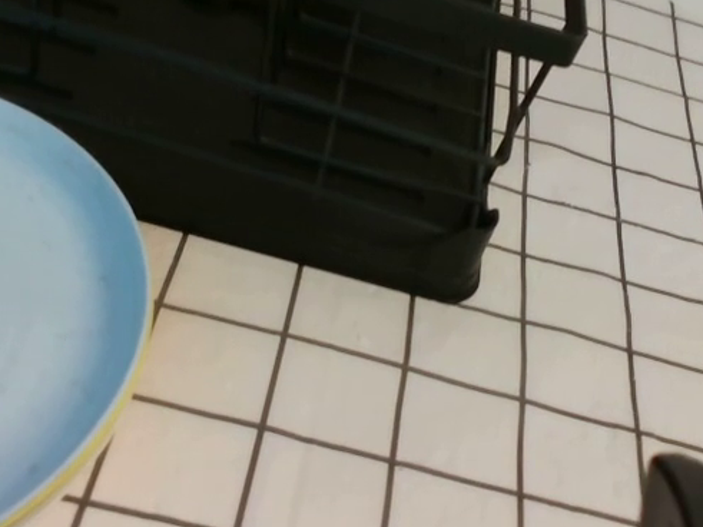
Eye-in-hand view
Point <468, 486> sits 34 centimeters from the camera.
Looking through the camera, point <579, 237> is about 44 centimeters away.
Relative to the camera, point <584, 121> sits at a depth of 50 centimeters.
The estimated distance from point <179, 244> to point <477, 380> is 14 centimeters.
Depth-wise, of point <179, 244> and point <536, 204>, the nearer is point <179, 244>.
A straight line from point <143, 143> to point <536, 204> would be 20 centimeters long.
